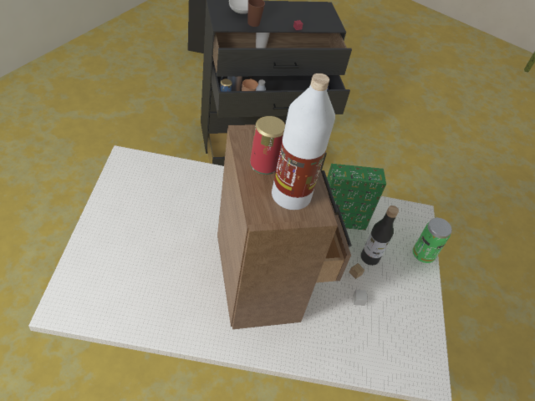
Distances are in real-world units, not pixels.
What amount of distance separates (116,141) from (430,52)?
2465 mm

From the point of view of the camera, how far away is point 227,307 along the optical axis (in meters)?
1.457

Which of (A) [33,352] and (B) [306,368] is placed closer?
(B) [306,368]

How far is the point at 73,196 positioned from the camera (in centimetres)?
272.1

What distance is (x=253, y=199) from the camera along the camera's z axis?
1.145 metres

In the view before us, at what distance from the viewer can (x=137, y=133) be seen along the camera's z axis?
307.6 centimetres

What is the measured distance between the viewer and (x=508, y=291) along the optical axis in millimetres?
2691

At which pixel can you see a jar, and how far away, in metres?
(432, 240), 1.555 metres

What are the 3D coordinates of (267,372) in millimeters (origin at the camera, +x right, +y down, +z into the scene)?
(-1, 441, 1369)

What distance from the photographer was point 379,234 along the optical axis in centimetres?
150.4

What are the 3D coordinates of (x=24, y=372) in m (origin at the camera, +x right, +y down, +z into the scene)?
(-0.968, 0.685, 2.126)

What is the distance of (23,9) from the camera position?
312.7 cm

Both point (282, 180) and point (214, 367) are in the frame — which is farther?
point (214, 367)

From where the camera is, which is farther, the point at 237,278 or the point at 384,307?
the point at 384,307

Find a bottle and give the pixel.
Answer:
(379, 237)

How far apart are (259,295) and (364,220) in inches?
20.10

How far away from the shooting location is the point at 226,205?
1.365 metres

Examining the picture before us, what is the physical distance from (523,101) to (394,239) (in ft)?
8.741

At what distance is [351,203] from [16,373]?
151.4 centimetres
